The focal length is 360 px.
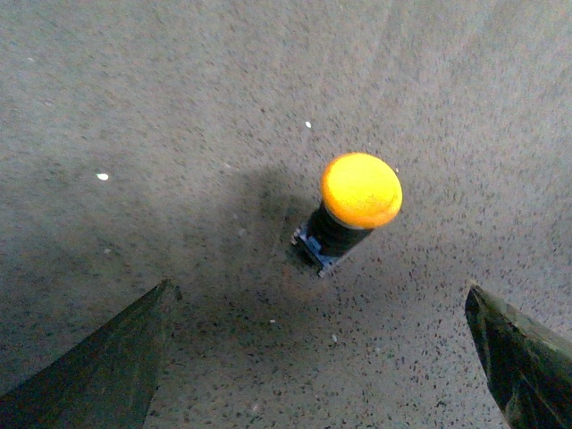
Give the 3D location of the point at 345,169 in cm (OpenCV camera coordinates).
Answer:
(2.7, -2.3, 16.0)

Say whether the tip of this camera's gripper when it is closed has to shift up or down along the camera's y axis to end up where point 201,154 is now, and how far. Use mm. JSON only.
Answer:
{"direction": "up", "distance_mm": 65}

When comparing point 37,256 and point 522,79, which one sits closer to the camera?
point 37,256

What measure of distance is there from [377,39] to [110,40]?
0.233 m

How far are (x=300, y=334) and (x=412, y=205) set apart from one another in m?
0.119

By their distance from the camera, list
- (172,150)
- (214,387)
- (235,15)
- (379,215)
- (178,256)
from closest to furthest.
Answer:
1. (379,215)
2. (214,387)
3. (178,256)
4. (172,150)
5. (235,15)

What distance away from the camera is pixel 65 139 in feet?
0.756

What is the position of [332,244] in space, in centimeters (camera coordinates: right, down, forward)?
(2.4, 1.3, 18.2)

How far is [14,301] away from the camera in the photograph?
17.9cm

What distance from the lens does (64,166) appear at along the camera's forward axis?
0.220m

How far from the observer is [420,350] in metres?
0.198

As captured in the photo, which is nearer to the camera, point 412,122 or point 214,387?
point 214,387

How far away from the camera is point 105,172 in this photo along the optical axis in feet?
0.732

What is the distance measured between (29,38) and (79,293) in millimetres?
213

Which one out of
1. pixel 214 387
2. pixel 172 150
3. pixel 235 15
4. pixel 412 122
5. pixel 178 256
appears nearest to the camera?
pixel 214 387

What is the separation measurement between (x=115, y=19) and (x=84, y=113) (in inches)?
4.24

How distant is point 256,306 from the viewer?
0.196m

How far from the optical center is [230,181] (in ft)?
0.763

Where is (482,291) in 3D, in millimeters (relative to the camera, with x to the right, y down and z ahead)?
(53, 19, 95)

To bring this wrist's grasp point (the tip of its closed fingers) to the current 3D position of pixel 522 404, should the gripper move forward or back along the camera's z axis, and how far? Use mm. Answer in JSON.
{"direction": "back", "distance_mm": 23}

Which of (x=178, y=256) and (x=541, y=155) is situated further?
(x=541, y=155)

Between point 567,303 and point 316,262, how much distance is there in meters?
0.166

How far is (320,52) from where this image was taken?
0.311 meters

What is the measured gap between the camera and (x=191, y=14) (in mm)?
311

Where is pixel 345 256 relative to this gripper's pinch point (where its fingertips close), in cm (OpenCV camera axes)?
(2.7, 0.1, 11.6)

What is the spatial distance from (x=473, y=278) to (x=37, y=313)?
0.815ft

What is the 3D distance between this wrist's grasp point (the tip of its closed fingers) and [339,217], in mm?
58
